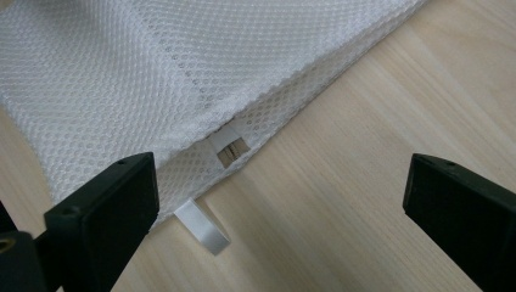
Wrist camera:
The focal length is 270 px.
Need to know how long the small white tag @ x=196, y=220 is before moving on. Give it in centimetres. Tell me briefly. Roughly 2.9 cm.
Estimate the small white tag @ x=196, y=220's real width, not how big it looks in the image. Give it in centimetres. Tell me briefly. About 1.1 cm, judging by the image.
